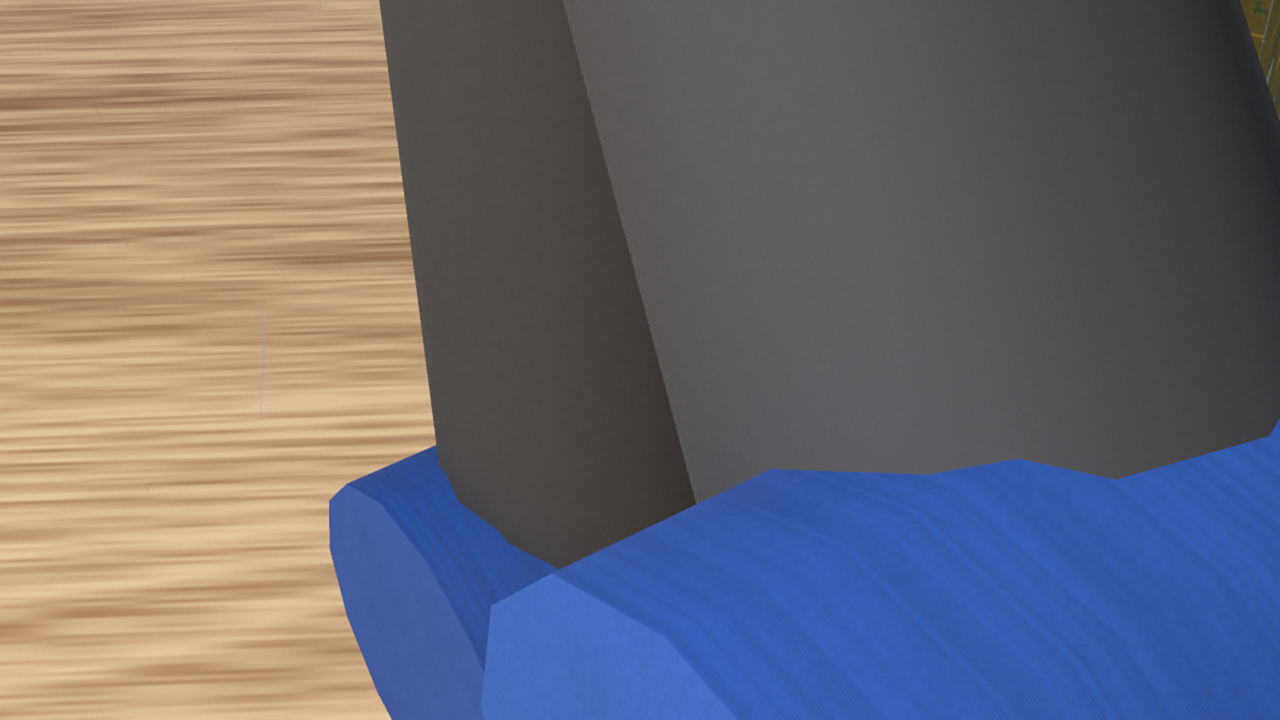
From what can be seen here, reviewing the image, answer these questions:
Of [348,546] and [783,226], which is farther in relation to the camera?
[348,546]

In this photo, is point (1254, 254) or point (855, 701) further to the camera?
point (1254, 254)

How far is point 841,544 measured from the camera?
0.18m

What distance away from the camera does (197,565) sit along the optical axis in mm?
654

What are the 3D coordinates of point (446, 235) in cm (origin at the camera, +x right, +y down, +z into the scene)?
(-3.8, -2.5, 39.7)

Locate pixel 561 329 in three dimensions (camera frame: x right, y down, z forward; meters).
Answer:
(-0.016, -0.006, 0.397)

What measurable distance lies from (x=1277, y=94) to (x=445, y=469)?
46.0 centimetres

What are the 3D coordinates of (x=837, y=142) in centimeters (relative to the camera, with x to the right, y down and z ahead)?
(1.9, -2.1, 19.4)

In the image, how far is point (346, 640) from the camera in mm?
630

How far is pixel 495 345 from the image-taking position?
405 mm

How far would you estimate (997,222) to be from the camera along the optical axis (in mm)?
189

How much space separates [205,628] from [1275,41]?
16.18 inches

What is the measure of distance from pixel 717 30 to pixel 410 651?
296 millimetres

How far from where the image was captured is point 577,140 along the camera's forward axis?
1.212 ft

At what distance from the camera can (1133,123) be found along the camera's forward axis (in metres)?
0.19

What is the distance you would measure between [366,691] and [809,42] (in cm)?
45.1

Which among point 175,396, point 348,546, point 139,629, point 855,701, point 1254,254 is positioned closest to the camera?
point 855,701

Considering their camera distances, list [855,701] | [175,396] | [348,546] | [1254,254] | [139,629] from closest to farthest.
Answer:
[855,701] < [1254,254] < [348,546] < [139,629] < [175,396]

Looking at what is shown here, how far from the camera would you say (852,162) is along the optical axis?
0.633 ft

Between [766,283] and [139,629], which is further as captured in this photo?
[139,629]

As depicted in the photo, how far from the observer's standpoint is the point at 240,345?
73.7 cm

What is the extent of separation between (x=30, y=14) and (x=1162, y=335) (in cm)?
80.9

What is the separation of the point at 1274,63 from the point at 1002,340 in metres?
0.57
